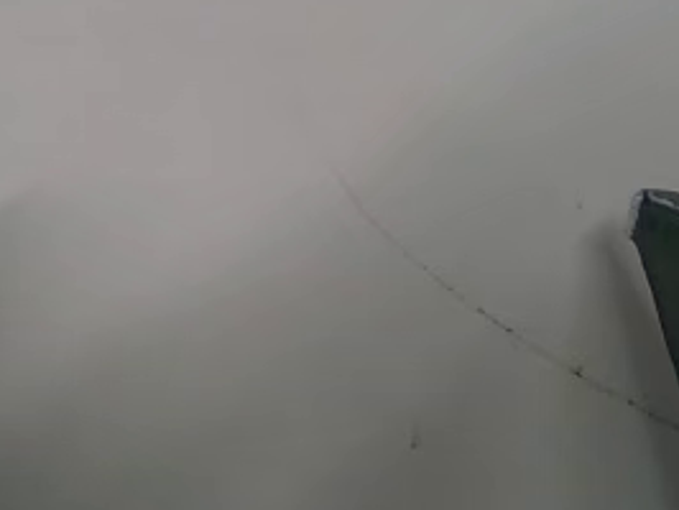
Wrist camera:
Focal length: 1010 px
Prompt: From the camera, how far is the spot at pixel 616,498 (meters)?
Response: The depth is 0.108 m.

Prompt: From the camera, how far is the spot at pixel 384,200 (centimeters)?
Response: Close to 12.4 cm.

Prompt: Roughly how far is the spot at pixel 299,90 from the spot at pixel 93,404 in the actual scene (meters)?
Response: Straight line: 0.048 m.

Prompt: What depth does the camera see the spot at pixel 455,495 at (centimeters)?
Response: Looks like 10.7 cm.

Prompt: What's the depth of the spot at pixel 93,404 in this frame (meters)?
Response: It's roughly 0.110 m from the lens.

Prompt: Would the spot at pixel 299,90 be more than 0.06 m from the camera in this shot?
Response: yes

